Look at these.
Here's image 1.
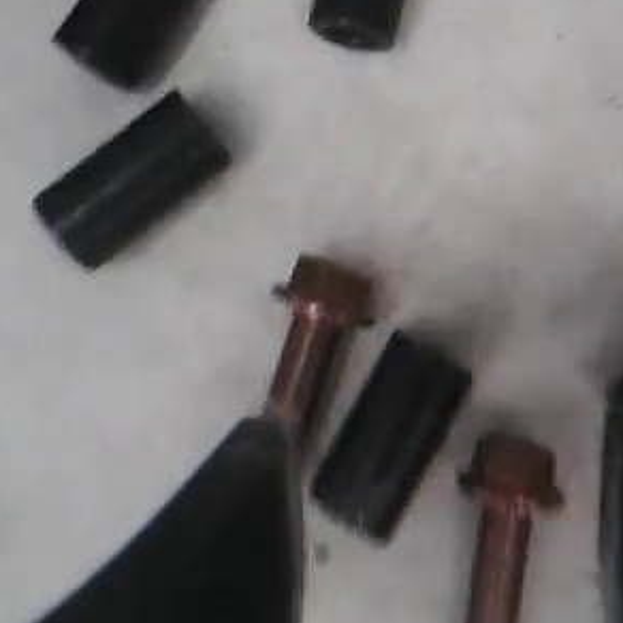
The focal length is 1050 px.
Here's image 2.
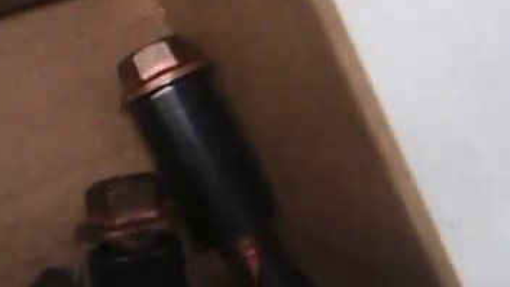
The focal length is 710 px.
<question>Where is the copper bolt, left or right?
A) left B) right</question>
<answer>A</answer>
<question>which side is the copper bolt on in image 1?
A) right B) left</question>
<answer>A</answer>
